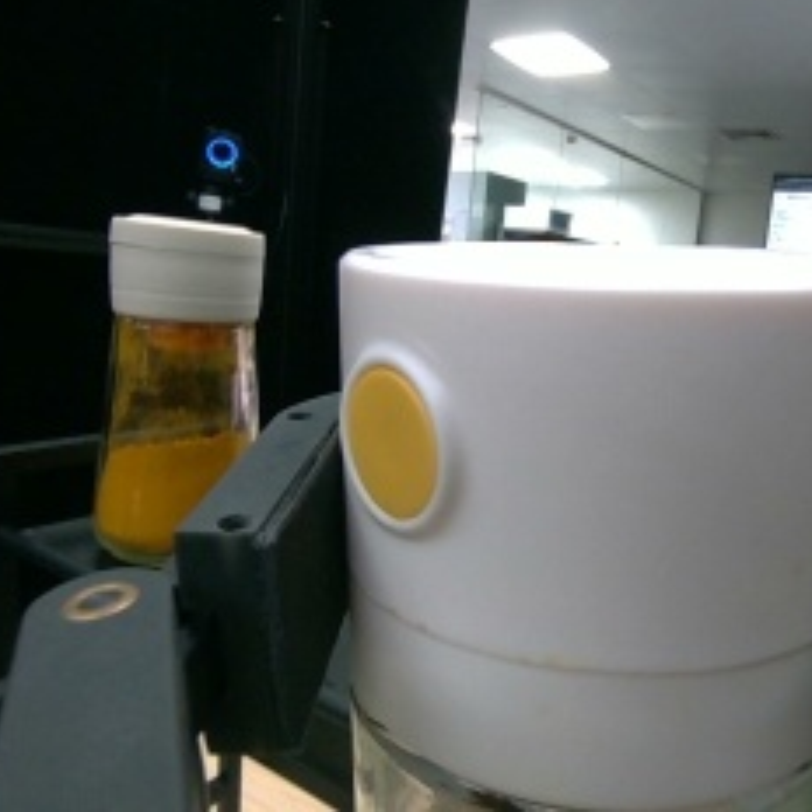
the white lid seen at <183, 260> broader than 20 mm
Yes.
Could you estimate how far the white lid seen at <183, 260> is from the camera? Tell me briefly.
247 mm.
